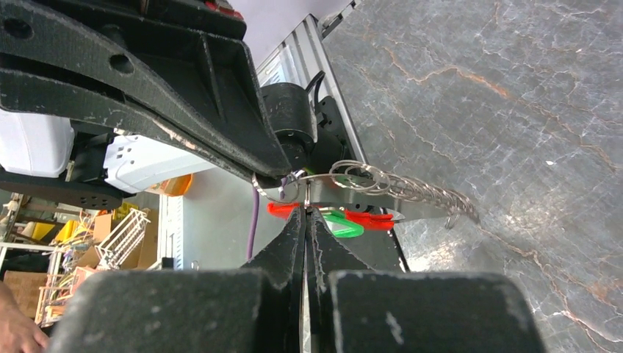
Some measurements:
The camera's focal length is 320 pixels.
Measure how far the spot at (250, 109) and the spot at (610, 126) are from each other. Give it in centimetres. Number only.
28.8

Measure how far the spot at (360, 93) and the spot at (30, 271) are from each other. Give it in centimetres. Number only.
367.5

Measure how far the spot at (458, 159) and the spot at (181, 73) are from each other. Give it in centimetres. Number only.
28.4

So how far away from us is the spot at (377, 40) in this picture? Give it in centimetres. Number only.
45.9

